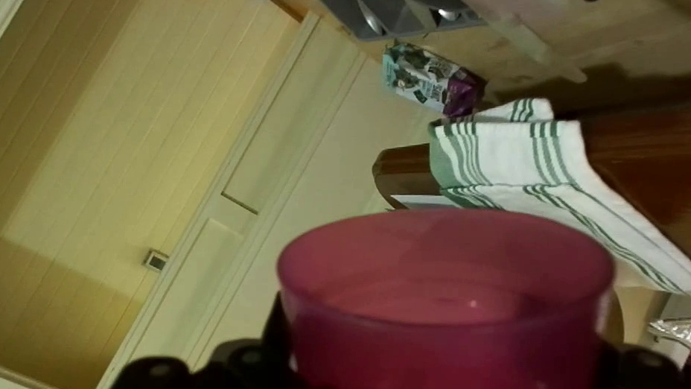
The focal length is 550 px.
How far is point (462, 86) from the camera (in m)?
0.722
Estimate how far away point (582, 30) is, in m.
0.563
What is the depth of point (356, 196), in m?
2.094
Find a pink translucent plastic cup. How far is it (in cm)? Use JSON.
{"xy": [424, 264], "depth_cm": 18.0}
